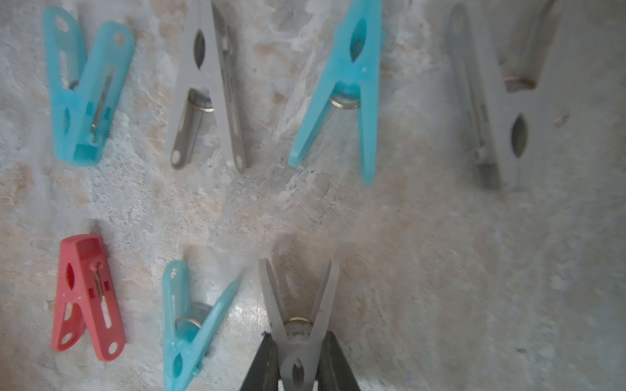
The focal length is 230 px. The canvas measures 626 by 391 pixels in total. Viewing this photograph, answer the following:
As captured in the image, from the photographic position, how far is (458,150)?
86 mm

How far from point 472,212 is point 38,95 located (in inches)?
7.70

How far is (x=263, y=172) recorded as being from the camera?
0.094m

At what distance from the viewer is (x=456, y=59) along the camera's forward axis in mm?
82

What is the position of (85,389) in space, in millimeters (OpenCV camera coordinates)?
(-127, 101, 115)

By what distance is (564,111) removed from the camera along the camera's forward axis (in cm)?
8.3

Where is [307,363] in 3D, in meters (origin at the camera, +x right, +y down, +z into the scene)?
(-0.002, 0.054, 0.077)

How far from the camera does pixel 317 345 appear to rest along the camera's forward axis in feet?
0.259

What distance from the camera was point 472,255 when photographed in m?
0.088

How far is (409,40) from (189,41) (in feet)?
0.253

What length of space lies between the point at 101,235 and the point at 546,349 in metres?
0.194

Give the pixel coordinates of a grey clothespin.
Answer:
(294, 332)

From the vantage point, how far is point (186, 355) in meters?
0.092

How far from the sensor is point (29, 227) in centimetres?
11.2
